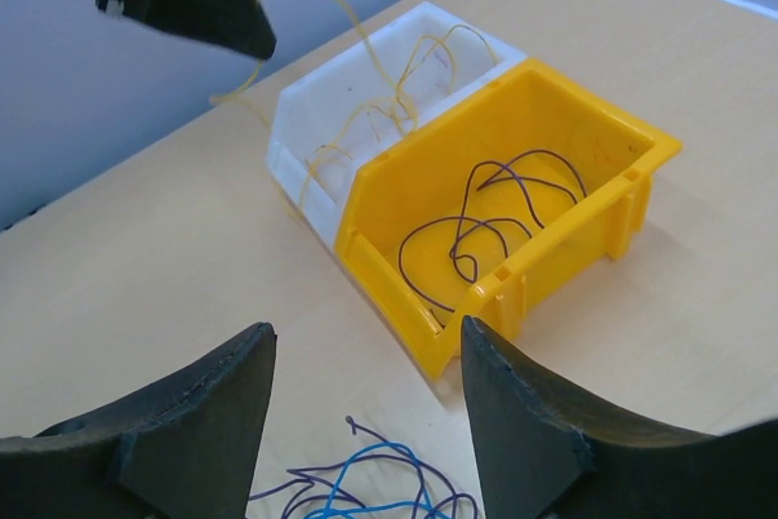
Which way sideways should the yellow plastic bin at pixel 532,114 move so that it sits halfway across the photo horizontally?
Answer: Left
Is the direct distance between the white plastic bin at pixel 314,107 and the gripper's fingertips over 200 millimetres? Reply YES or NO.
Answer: YES
